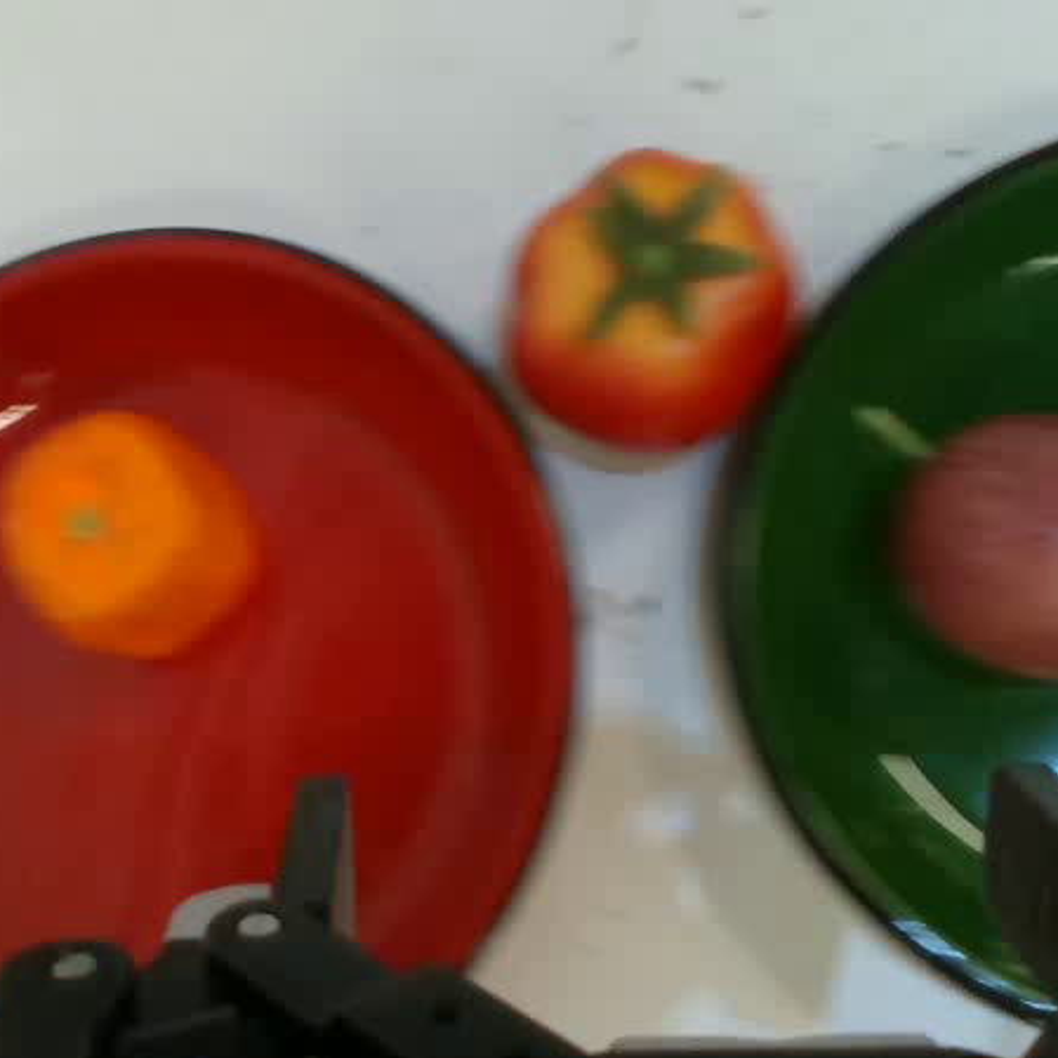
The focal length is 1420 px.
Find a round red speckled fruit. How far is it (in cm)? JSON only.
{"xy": [1023, 547], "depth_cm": 31.8}
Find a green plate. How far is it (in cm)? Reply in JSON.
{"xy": [1007, 305], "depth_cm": 37.7}
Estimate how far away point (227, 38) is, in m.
0.449
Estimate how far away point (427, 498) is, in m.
0.402
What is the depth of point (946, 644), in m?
0.367
